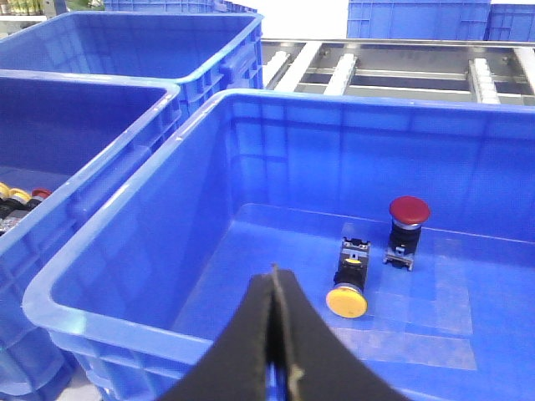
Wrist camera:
**How much is the width of the yellow button seen at (346, 301)? In metres, please. Return JSON.**
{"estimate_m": 0.039}

**Which of these is closer to the viewer: the box seen at (270, 175) or the yellow button seen at (346, 301)? Return JSON.**
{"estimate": "yellow button"}

